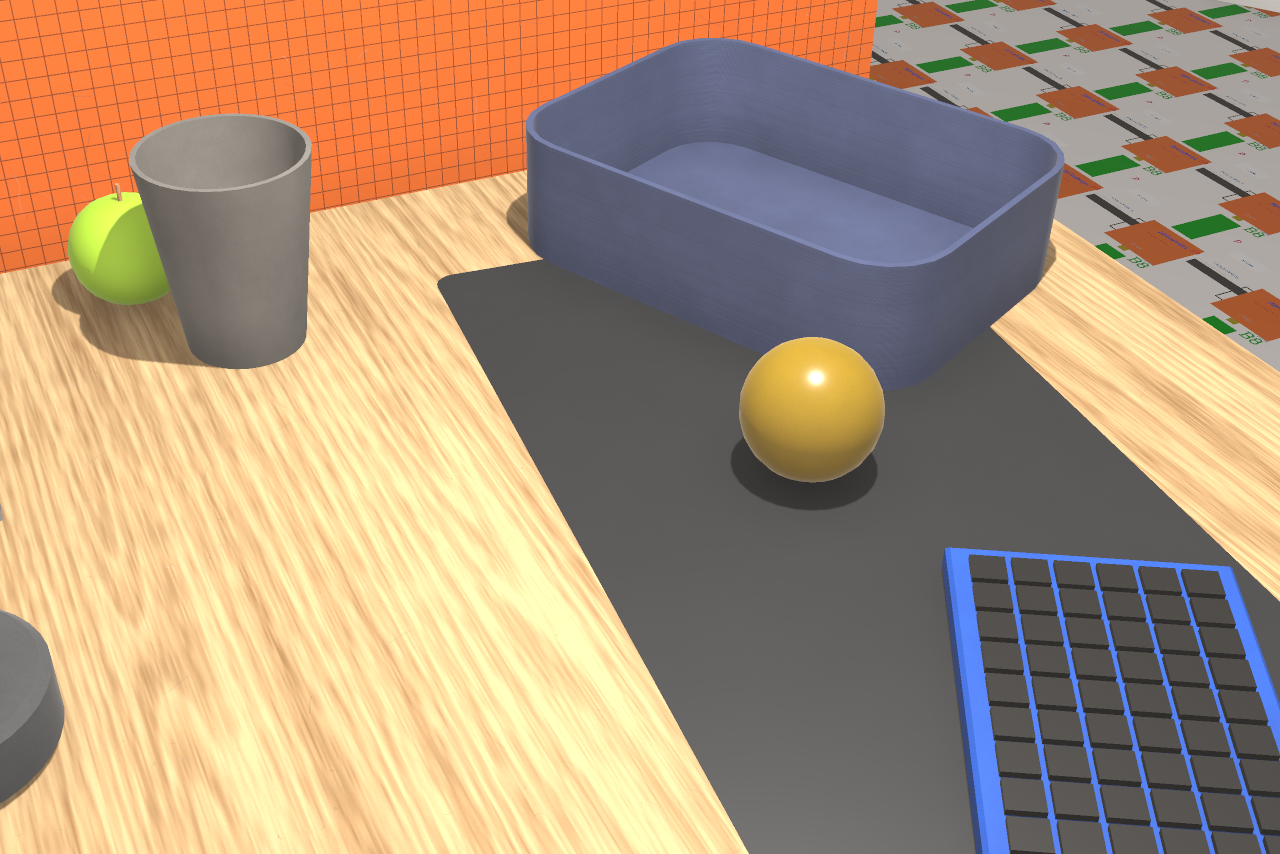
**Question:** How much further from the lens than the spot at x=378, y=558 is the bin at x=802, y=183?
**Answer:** Roughly 314 millimetres

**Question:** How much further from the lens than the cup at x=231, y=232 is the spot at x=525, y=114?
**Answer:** Roughly 278 millimetres

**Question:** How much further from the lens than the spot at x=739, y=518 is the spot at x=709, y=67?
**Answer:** Roughly 300 millimetres

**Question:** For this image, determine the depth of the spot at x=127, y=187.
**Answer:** Roughly 971 millimetres

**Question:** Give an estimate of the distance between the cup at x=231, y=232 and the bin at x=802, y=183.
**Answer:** Roughly 404 millimetres

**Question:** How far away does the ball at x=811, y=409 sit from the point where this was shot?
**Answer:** Roughly 735 millimetres

